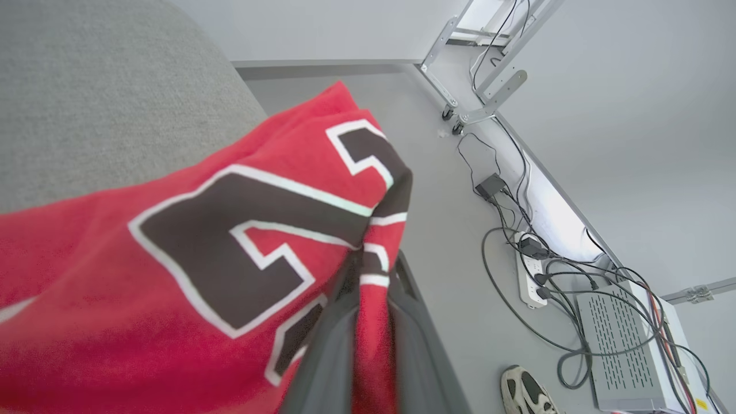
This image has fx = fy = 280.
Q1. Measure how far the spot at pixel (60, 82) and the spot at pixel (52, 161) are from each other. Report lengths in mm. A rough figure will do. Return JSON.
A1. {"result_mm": 67}

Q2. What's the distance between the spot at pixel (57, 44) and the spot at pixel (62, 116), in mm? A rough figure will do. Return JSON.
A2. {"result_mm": 70}

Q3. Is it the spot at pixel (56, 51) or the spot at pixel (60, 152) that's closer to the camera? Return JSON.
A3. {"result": "spot at pixel (60, 152)"}

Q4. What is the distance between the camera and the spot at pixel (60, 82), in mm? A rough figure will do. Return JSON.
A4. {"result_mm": 187}

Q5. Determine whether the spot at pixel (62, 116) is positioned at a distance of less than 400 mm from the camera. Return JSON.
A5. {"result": true}

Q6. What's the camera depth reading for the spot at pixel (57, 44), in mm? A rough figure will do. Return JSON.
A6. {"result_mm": 197}

